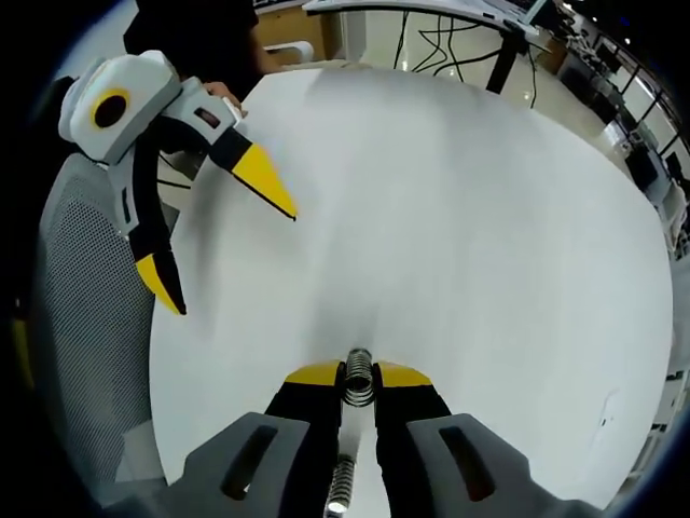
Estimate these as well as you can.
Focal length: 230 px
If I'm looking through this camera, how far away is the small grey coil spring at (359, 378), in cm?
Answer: around 10.0 centimetres
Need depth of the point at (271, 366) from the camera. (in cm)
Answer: around 15.7 centimetres
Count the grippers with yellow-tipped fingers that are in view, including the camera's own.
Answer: Two grippers
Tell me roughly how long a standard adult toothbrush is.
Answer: A standard adult toothbrush is roughly 19 centimetres long.
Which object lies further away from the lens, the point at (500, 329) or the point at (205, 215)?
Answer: the point at (205, 215)
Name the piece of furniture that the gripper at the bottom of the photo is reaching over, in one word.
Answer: Table
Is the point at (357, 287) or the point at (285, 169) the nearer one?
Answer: the point at (357, 287)
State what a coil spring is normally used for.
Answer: A coil spring is used to store energy, absorb shock or push parts back into place.
